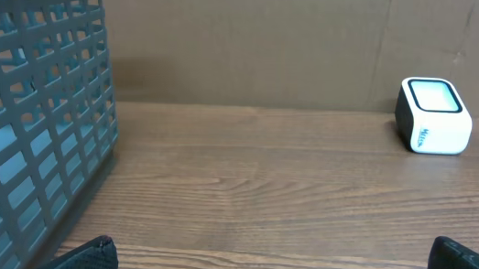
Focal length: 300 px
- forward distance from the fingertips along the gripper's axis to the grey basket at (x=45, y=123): 161 millimetres.
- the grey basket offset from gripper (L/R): Left 187 millimetres.
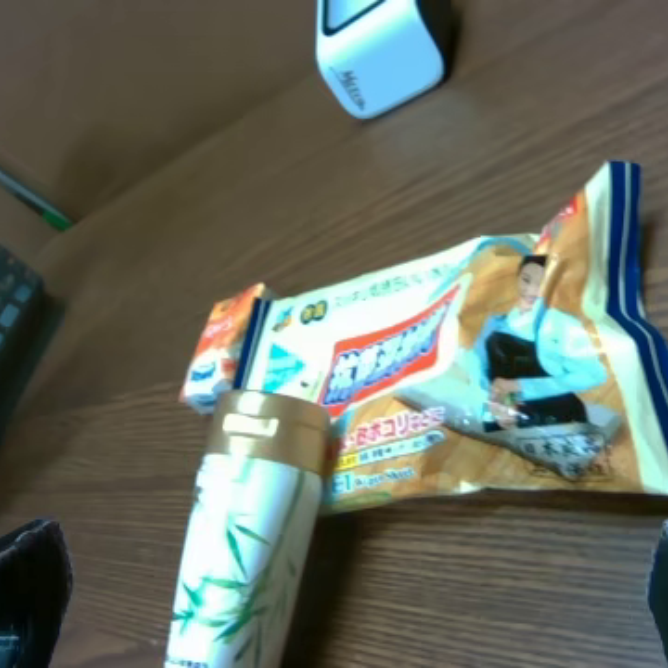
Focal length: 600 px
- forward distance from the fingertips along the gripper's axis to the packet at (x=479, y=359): 111 millimetres.
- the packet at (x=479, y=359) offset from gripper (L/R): Right 41 millimetres.
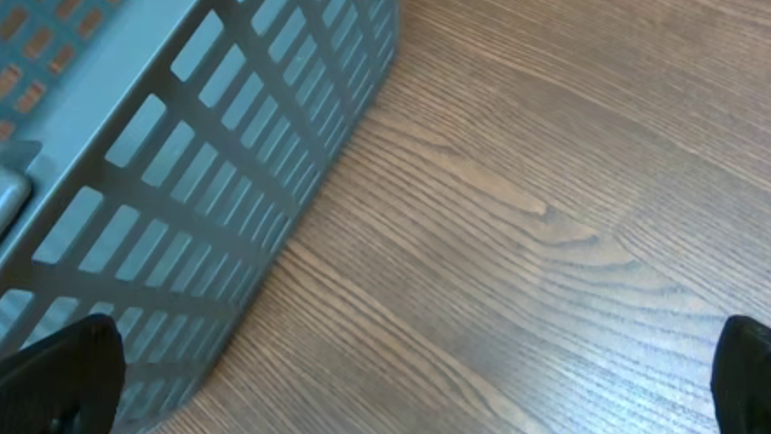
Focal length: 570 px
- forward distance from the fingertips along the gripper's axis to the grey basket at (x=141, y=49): 82 millimetres.
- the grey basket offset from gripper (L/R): Left 74 millimetres.
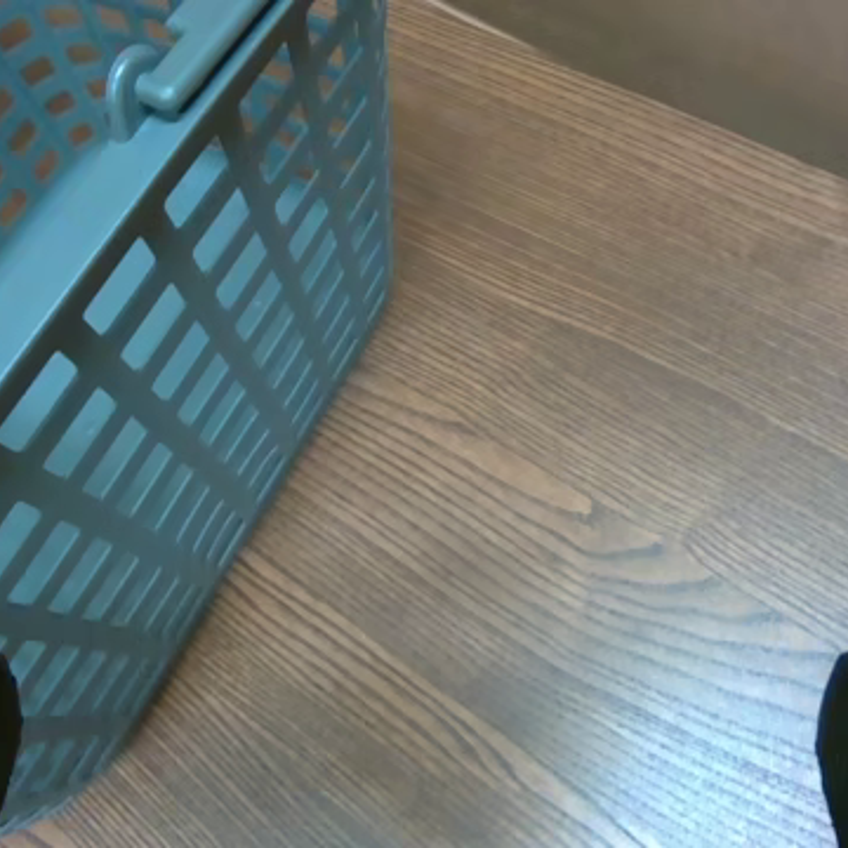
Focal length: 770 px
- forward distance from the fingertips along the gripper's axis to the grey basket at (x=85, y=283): 87 millimetres.
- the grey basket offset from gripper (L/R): Left 67 millimetres.
